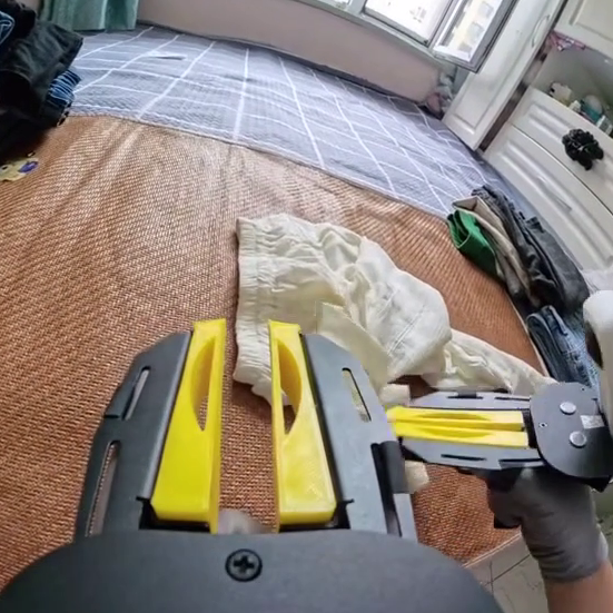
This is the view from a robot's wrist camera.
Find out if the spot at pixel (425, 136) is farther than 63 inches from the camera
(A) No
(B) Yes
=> B
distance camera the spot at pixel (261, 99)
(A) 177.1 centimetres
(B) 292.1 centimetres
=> A
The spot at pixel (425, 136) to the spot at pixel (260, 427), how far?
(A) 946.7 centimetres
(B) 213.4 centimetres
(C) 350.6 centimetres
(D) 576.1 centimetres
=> C
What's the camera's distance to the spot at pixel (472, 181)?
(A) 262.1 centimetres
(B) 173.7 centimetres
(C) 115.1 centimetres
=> A
